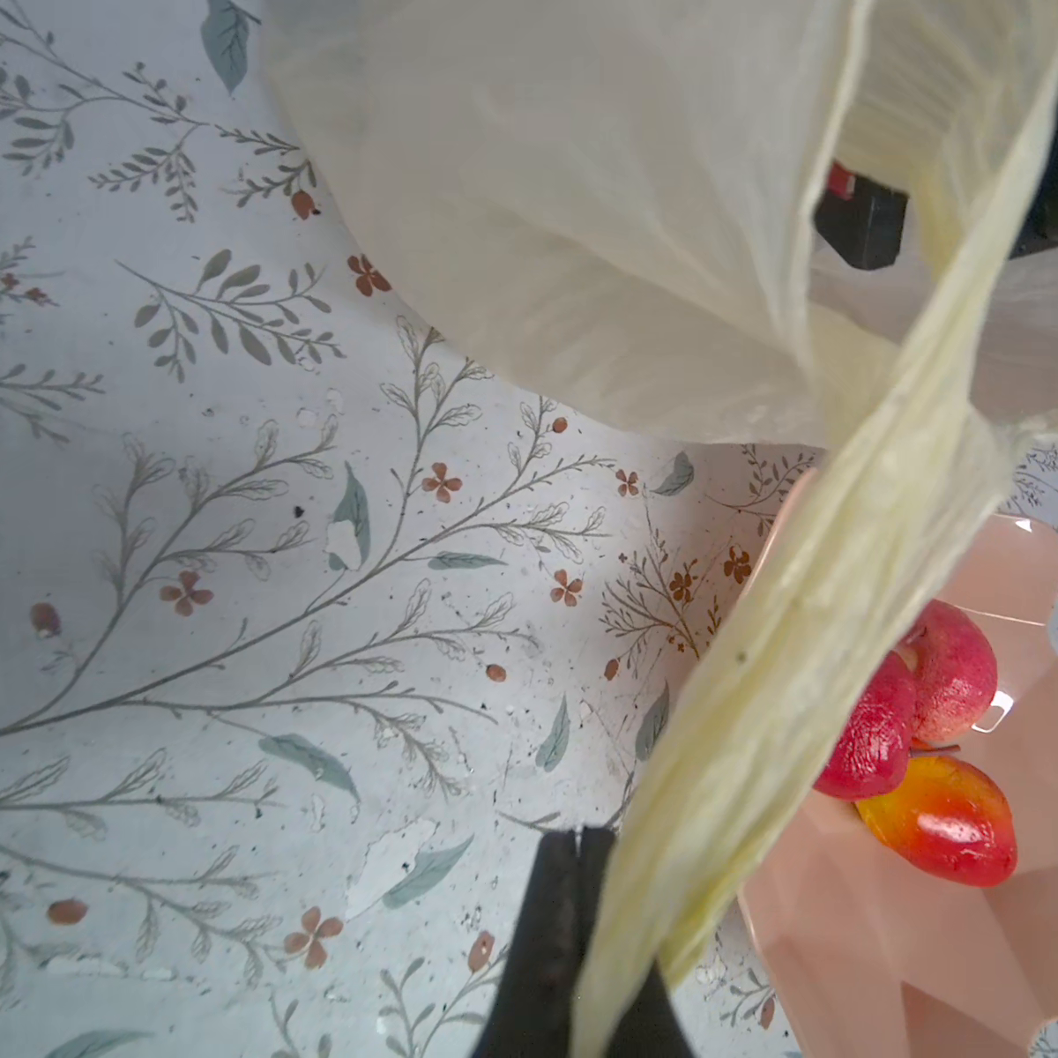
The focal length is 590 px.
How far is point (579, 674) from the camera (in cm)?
23.0
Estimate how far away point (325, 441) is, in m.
0.202
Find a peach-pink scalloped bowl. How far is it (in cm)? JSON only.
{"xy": [912, 964], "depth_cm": 24.8}
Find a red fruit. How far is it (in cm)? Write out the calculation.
Location: (948, 655)
Endpoints: (913, 676), (995, 660)
Size in pixels = sqrt((995 - 913)^2 + (676 - 660)^2) = 84 px
Real size: about 3.7 cm
Depth = focal length * real size / size in pixels = 590 * 3.7 / 84 = 26.0 cm
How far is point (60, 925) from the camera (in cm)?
15.1
